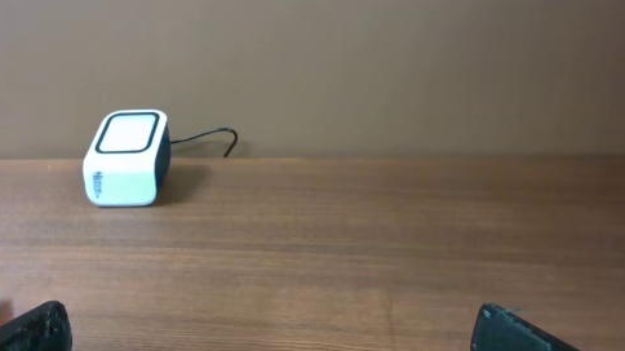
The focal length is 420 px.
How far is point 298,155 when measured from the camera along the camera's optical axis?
0.651 metres

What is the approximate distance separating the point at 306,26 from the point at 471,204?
310 mm

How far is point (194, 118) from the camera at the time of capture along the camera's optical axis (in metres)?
0.622

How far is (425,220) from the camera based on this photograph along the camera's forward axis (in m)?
0.484

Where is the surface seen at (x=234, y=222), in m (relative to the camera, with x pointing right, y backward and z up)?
(-0.090, -0.475, -0.054)

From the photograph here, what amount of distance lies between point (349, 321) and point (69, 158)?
0.547m

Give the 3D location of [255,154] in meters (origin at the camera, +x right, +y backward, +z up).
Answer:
(-0.091, -0.651, 0.033)

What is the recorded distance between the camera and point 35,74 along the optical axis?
58.8 centimetres

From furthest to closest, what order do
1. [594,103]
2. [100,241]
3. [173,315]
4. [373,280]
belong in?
[594,103] > [100,241] > [373,280] > [173,315]

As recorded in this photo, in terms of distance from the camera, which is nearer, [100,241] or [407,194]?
[100,241]

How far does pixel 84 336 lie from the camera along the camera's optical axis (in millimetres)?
321

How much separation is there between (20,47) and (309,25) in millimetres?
424

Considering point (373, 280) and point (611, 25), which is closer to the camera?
point (373, 280)

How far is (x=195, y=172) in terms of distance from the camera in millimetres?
589

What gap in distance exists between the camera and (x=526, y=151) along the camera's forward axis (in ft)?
2.133

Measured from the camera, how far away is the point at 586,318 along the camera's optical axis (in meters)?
0.358

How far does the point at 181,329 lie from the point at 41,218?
27.1cm

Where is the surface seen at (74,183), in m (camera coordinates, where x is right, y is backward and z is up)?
(-0.335, -0.557, -0.012)

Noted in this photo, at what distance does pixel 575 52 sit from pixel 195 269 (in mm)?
556

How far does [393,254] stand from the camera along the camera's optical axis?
0.426m

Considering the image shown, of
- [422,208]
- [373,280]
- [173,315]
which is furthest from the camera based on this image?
[422,208]

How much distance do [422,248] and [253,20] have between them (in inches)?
14.30

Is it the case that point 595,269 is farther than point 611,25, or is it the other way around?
point 611,25
